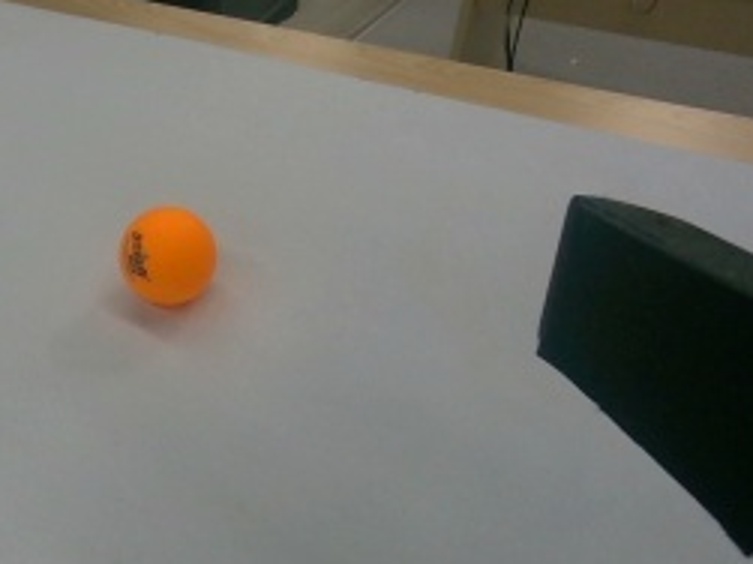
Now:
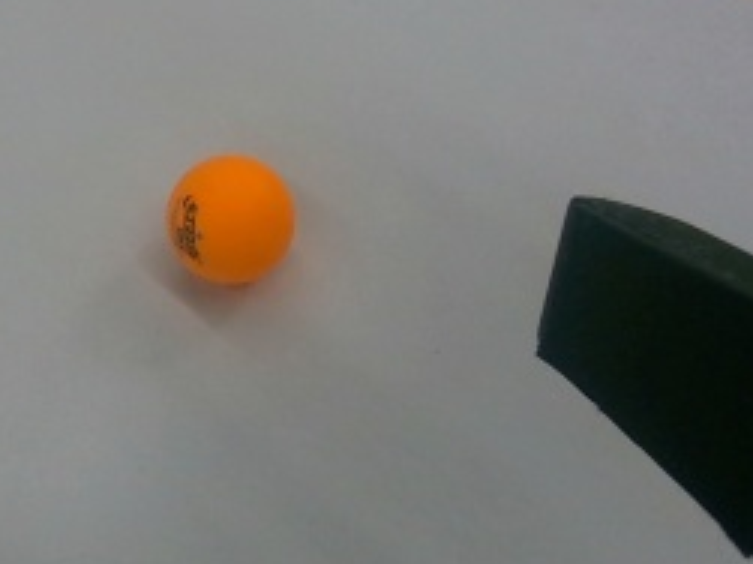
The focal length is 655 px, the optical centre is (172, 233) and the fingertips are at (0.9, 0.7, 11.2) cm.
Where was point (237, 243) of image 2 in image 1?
[176, 260]
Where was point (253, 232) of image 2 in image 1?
[188, 253]
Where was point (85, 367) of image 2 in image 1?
[59, 376]
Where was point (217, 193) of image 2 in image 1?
[157, 225]
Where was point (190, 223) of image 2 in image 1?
[138, 249]
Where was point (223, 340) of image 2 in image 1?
[173, 348]
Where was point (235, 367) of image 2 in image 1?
[185, 365]
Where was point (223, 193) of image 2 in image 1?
[161, 225]
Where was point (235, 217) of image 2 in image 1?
[172, 239]
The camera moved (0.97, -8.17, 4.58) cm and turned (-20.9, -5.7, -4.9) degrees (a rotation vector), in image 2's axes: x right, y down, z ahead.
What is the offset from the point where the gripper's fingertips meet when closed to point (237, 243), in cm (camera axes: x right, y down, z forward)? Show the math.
In image 1: (176, 260)
Lens distortion: small
Without the rotation = (176, 260) rotated by (20.9, 5.7, 4.9) degrees = (252, 16)
Parallax in y = 16 - 243 = -227 px
Pixels from centre = 16 - 233 = -217 px
Depth = (focal length * move down - pixels from centre * move ahead) / parallax = (655 * (-8.17) - (-217) * 4.58) / (-227) = (-5351.35 - (-993.86)) / (-227) = -4357.49 / (-227) = 19.2 cm
Right of the camera = (x - centre x) * depth / focal length = (237 - 172) * 19.2 / 655 = 1.9 cm
Down from the camera = (y - centre y) * depth / focal length = (243 - 233) * 19.2 / 655 = 0.3 cm
From the fingertips = (right, down, depth) - fingertips = (1.9, 0.3, 19.2) - (0.9, 0.7, 11.2) = (1.0, -0.4, 8.0) cm
If I closed now, would that point be between the fingertips? no
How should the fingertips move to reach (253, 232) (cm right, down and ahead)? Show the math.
In image 1: (188, 253)
Lens distortion: small
Without the rotation = (188, 253) rotated by (20.9, 5.7, 4.9) degrees = (266, 9)
Parallax in y = 9 - 232 = -223 px
Pixels from centre = 9 - 233 = -224 px
Depth = (focal length * move down - pixels from centre * move ahead) / parallax = (655 * (-8.17) - (-224) * 4.58) / (-223) = (-5351.35 - (-1025.92)) / (-223) = -4325.43 / (-223) = 19.4 cm
Right of the camera = (x - centre x) * depth / focal length = (253 - 172) * 19.4 / 655 = 2.4 cm
Down from the camera = (y - centre y) * depth / focal length = (232 - 233) * 19.4 / 655 = 0.0 cm
From the fingertips = (right, down, depth) - fingertips = (2.4, 0.0, 19.4) - (0.9, 0.7, 11.2) = (1.5, -0.7, 8.2) cm
If I closed now, would that point be between the fingertips? no
